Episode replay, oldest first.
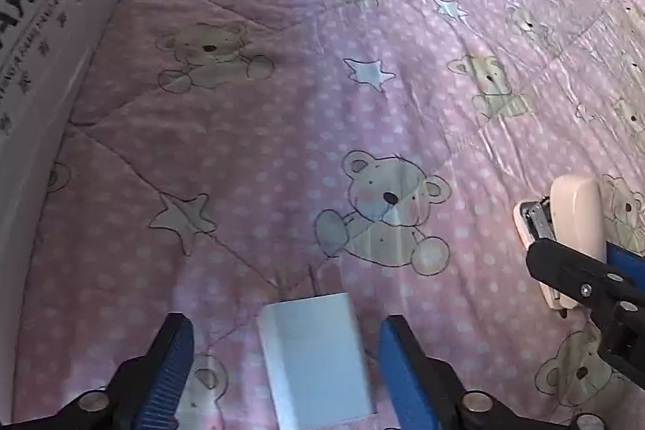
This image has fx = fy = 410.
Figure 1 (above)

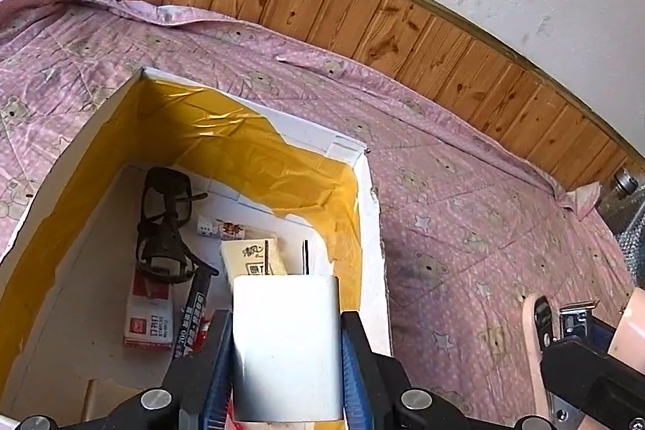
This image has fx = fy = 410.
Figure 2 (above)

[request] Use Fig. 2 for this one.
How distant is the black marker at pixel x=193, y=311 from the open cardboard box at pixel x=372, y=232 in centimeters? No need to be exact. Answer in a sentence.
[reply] A string stretched from the open cardboard box at pixel x=372, y=232 to the black marker at pixel x=193, y=311 would measure 15 cm.
